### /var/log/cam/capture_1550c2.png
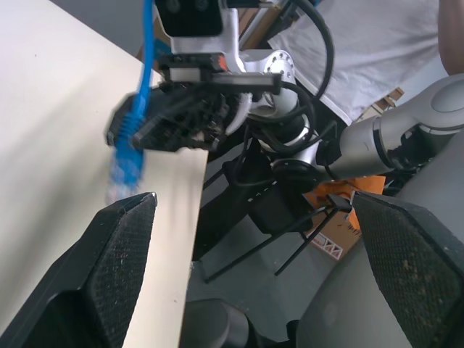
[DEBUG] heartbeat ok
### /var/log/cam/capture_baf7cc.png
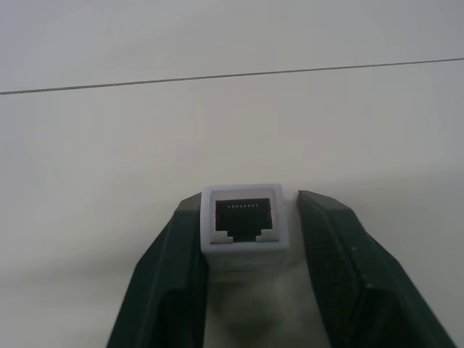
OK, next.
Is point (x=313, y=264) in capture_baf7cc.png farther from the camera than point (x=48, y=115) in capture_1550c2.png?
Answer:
no
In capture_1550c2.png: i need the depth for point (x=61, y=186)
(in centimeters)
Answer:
26.5
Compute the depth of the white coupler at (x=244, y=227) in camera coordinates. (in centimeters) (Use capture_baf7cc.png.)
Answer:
7.6
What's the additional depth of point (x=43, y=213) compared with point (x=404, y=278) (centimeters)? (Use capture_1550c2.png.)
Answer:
16.3
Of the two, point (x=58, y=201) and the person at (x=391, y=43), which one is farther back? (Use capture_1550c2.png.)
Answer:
person at (x=391, y=43)
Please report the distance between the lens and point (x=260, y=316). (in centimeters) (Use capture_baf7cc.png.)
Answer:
8.9
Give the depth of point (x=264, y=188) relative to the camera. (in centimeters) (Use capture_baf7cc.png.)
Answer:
8.1
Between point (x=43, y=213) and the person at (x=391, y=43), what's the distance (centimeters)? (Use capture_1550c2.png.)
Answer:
106.3
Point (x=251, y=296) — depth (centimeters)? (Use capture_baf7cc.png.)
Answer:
9.2
